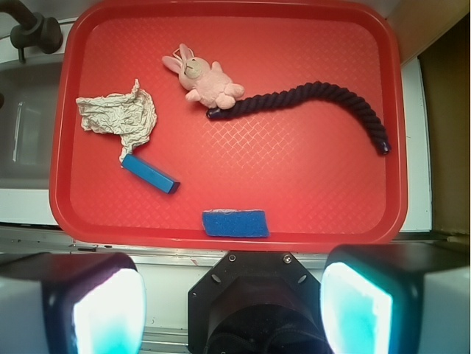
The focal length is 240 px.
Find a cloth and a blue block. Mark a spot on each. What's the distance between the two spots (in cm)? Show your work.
Cloth: at (118, 115), depth ≈ 26.8 cm
Blue block: at (150, 174), depth ≈ 25.7 cm
Offset across the image ≈ 7.8 cm
Depth offset = 26.8 - 25.7 = 1.1 cm
Total distance = √(offset across the image² + depth offset²) = √(7.8² + 1.1²) = 7.9 cm
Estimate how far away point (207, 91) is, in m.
0.263
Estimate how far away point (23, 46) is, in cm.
28.1
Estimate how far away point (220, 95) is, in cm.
26.3
